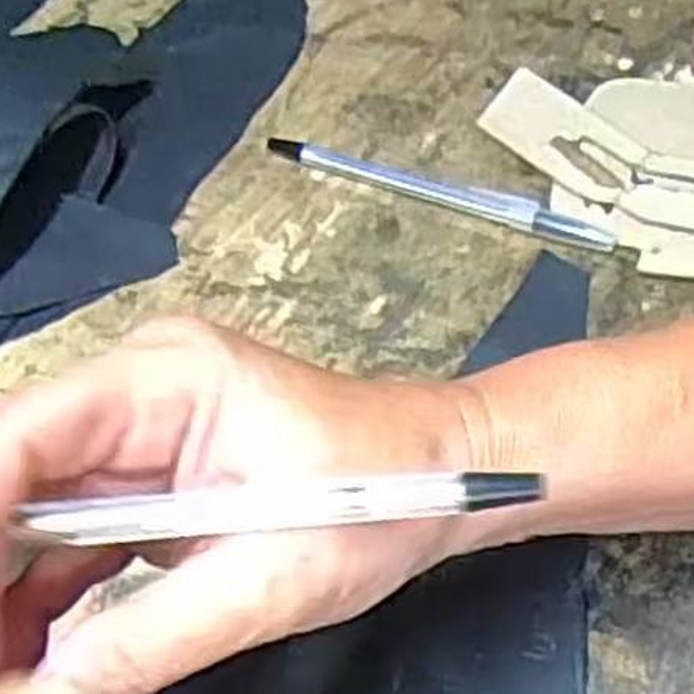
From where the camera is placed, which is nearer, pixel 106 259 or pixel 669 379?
pixel 669 379

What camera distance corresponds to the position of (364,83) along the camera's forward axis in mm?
484

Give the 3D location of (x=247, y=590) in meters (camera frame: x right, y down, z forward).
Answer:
(-0.019, 0.047, 0.219)

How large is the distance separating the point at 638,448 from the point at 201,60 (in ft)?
1.027

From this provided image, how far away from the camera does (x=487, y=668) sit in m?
0.328

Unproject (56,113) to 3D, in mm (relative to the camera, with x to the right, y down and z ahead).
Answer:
(-107, -87, 435)

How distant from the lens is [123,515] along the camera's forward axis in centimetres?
22.3

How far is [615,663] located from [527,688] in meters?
0.026

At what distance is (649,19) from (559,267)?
0.475ft

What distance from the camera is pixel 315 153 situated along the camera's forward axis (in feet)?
1.497

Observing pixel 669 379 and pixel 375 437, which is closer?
pixel 375 437

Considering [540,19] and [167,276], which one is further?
[540,19]

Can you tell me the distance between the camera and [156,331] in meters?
0.228

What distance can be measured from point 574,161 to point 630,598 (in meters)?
0.180

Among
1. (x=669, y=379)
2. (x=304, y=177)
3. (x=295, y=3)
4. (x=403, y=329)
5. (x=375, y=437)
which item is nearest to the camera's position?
(x=375, y=437)

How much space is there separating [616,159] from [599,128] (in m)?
0.019

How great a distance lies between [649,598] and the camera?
0.332 meters

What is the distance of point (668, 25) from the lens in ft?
1.571

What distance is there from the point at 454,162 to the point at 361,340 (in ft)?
0.304

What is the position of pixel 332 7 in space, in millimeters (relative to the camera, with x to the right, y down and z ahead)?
(-6, -154, 516)

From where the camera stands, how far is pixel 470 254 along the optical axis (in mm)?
420

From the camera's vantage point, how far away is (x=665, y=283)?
1.308 feet

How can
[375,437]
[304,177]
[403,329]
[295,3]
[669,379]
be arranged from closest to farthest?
[375,437]
[669,379]
[403,329]
[304,177]
[295,3]
